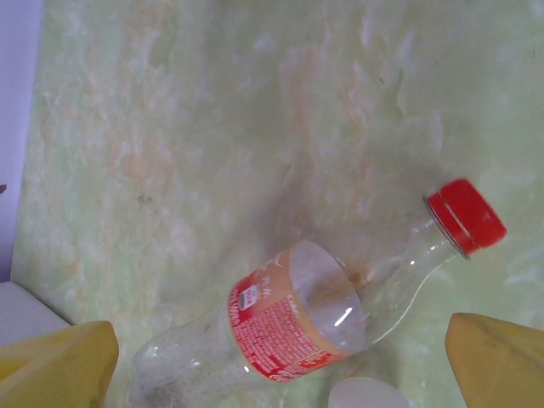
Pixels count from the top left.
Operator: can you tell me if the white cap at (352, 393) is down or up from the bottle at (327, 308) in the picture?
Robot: down
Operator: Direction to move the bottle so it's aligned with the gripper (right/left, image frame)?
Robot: left
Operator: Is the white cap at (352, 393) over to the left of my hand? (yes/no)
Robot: No
